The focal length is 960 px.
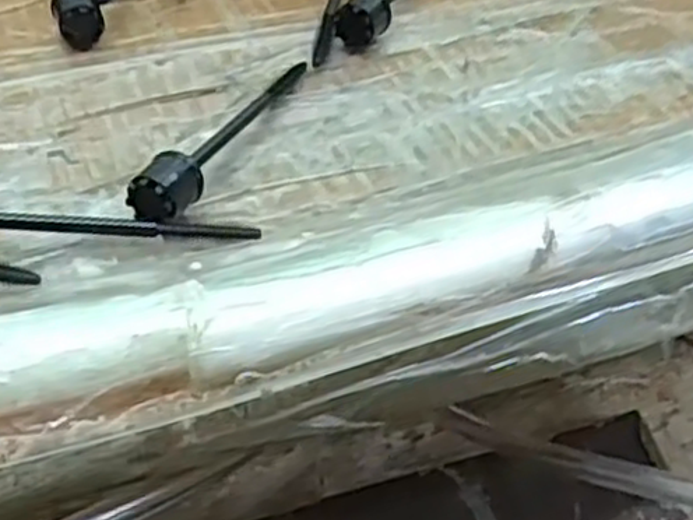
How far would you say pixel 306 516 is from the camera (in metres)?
0.28

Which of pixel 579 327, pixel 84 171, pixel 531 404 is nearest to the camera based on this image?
pixel 579 327

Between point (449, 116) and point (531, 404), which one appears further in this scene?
point (531, 404)

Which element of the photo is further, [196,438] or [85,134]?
[85,134]

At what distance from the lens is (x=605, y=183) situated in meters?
0.25

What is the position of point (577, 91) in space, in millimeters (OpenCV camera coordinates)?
(73, -53, 307)

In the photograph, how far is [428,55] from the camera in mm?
319

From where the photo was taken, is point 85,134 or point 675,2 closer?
point 85,134

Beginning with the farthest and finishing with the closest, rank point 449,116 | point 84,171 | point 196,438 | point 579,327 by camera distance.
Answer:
point 449,116
point 84,171
point 579,327
point 196,438

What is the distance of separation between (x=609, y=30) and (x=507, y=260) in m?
0.14

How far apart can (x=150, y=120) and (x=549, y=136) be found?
4.69 inches

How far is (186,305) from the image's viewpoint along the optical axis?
0.671 ft

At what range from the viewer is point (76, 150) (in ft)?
0.89

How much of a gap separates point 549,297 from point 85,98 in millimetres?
150

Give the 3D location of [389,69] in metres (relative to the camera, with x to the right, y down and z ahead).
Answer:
(0.014, -0.061, 0.311)

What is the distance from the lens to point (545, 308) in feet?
0.77

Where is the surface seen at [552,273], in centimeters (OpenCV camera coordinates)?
(4.9, 0.3, 23.3)

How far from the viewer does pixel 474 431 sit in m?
0.29

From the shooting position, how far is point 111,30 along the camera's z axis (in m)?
0.32

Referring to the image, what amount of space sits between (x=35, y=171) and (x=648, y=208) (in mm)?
164

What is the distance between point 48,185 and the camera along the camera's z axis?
10.20 inches

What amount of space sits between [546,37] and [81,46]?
15.5 cm

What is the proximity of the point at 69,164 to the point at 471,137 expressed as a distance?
11.7cm
